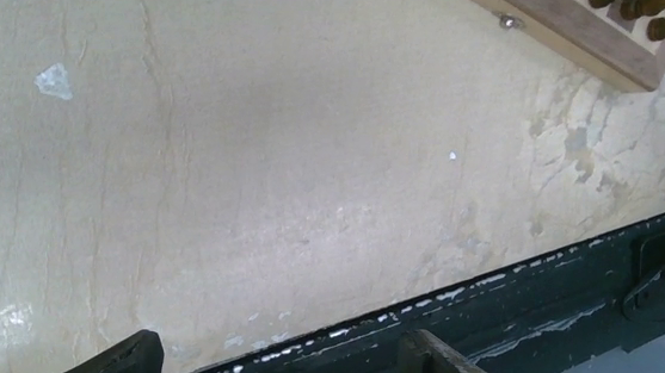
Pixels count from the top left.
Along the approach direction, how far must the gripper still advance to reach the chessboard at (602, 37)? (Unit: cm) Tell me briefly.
27.7 cm from the fingertips.
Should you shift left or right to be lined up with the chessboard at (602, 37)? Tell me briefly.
Looks like right.
